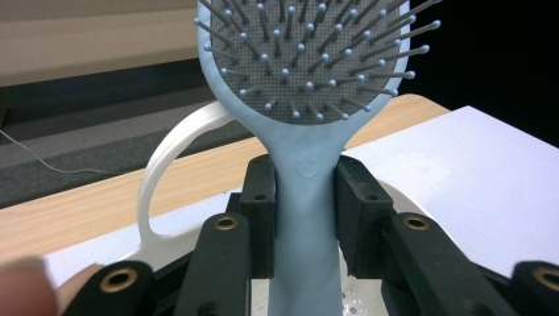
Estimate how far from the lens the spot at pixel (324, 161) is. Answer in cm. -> 9.3 centimeters
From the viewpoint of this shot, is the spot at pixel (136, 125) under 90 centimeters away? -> no
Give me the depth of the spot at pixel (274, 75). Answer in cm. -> 8.7 centimeters
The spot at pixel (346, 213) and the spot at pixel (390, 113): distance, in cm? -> 40.7 centimeters
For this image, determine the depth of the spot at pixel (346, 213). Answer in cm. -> 8.6 centimeters
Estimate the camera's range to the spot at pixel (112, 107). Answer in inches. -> 65.7 inches
